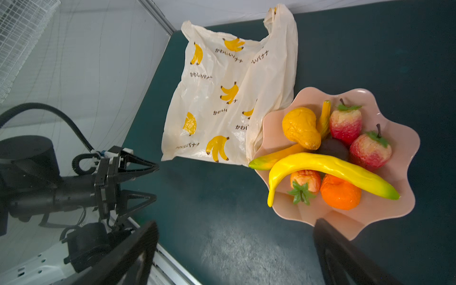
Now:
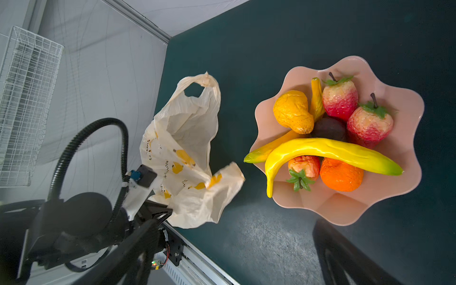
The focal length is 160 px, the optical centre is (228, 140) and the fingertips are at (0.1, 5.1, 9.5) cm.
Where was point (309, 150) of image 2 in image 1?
[317, 165]
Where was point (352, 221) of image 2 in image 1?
[350, 238]
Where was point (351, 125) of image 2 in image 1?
[355, 149]
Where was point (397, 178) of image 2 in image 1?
[393, 203]
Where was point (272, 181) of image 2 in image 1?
[274, 190]
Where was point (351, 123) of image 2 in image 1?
[355, 147]
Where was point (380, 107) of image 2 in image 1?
[382, 137]
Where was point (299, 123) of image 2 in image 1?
[308, 138]
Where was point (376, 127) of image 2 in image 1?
[379, 154]
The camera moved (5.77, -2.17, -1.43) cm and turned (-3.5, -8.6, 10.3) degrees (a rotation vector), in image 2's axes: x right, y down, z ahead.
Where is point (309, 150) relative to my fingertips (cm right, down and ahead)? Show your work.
In image 1: (317, 165)
Lens distortion: small
With the camera's turn undone = (317, 165) rotated by (3.5, 8.6, -10.3) degrees = (354, 137)
Shift in x = 354 - 309 = 45 px
Pixels from centre = 354 - 228 = 126 px
Depth = (focal length * move right - pixels from centre * move ahead) / shift = (160 * 5.77 - 126 * (-1.43)) / 45 = (923.2 - (-180.18)) / 45 = 1103.38 / 45 = 24.5 cm
Right of the camera = (x - centre x) * depth / focal length = (309 - 228) * 24.5 / 160 = 12.4 cm
Down from the camera = (y - centre y) * depth / focal length = (150 - 140) * 24.5 / 160 = 1.5 cm
Offset = (right, down, depth) - fingertips = (12.4, 1.5, 24.5) - (0.1, 5.1, 9.5) = (12.3, -3.6, 15.0) cm
Is that point where the fingertips would close? no
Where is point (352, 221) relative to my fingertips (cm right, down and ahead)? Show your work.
In image 1: (350, 238)
Lens distortion: small
With the camera's turn undone = (350, 238) rotated by (3.5, 8.6, -10.3) degrees = (406, 210)
Shift in x = 406 - 352 = 54 px
Pixels from centre = 406 - 228 = 178 px
Depth = (focal length * move right - pixels from centre * move ahead) / shift = (160 * 5.77 - 178 * (-1.43)) / 54 = (923.2 - (-254.54)) / 54 = 1177.74 / 54 = 21.8 cm
Right of the camera ≈ 16.8 cm
Down from the camera ≈ 10.3 cm
Offset = (right, down, depth) - fingertips = (16.8, 10.3, 21.8) - (0.1, 5.1, 9.5) = (16.7, 5.2, 12.3) cm
Is that point where the fingertips would close? no
